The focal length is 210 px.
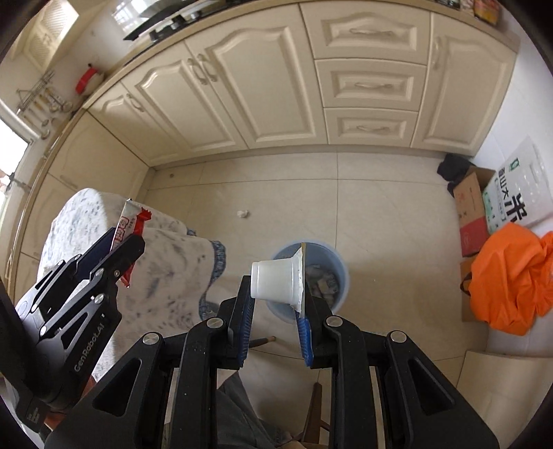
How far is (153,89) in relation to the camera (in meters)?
0.668

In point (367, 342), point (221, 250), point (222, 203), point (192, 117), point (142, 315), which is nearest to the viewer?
point (367, 342)

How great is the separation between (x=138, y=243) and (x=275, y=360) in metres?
0.764

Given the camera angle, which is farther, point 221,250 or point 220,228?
point 220,228

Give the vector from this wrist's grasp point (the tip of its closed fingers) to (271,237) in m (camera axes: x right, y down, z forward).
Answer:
(-0.001, 0.010, 0.777)

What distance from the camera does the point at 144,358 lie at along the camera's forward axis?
55 millimetres

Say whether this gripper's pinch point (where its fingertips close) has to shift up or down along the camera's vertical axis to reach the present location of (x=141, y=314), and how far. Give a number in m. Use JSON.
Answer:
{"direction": "down", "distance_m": 0.075}

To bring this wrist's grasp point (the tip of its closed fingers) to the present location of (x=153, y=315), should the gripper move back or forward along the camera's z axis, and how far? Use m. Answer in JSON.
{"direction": "forward", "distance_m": 0.114}

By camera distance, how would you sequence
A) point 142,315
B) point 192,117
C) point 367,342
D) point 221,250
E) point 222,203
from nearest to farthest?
point 367,342 < point 142,315 < point 221,250 < point 192,117 < point 222,203

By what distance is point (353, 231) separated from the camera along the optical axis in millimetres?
815

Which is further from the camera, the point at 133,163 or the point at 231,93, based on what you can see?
the point at 133,163

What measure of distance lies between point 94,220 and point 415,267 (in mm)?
957

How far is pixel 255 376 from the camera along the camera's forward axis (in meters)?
0.696

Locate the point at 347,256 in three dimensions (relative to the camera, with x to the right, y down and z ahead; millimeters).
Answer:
(292, 116, 786)

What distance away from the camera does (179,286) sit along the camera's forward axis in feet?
0.972

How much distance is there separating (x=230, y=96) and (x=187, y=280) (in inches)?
28.51

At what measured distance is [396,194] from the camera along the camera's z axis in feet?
2.656

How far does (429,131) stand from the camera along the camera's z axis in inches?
25.67

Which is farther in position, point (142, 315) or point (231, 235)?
point (231, 235)

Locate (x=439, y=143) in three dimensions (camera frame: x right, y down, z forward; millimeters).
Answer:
(755, -376, 682)

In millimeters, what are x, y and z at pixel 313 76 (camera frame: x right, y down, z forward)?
(141, -511, 585)

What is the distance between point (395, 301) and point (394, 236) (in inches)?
10.21

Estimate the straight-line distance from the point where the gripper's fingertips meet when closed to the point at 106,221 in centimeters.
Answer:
25.5

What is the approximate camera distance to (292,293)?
9.9 cm

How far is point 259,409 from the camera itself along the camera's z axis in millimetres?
630

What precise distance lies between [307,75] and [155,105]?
0.682m

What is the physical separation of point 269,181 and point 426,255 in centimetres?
78.8
